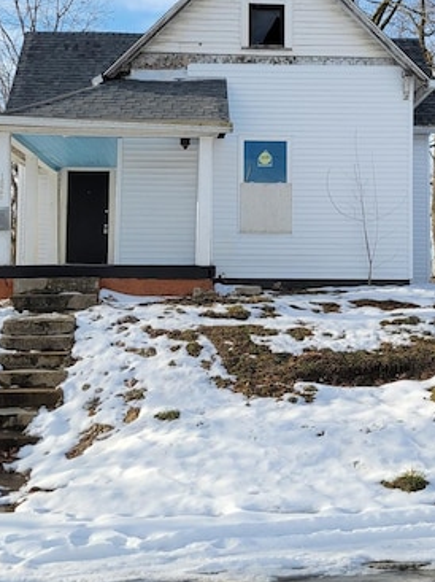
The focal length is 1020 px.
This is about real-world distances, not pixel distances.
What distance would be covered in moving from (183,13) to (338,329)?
8461 mm

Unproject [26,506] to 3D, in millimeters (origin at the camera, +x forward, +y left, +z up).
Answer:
(8709, 1582, -1766)

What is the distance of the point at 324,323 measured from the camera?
1286cm

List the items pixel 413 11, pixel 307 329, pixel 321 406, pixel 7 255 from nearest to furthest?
pixel 321 406, pixel 307 329, pixel 7 255, pixel 413 11

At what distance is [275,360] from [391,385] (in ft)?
4.50

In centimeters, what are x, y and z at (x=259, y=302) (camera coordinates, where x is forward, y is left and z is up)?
(1391, -57, -15)

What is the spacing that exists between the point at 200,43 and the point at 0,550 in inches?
509

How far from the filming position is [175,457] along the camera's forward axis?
9631 mm

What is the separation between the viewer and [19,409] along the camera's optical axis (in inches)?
437

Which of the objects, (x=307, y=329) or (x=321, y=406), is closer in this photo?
(x=321, y=406)

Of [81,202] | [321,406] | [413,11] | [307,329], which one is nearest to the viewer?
[321,406]

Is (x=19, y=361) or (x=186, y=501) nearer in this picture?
(x=186, y=501)

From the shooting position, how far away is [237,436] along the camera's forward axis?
997cm

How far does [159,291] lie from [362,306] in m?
3.67

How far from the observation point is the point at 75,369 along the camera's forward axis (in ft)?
39.0

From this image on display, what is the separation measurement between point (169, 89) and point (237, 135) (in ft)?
4.89

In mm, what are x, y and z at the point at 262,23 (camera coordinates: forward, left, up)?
(18580, -836, 4962)

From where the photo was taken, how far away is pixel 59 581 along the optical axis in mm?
6703

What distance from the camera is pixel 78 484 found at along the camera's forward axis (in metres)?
9.20

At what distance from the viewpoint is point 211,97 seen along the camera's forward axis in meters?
17.2

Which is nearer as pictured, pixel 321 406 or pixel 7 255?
pixel 321 406

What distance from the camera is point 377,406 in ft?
34.5

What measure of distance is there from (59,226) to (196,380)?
9448 mm
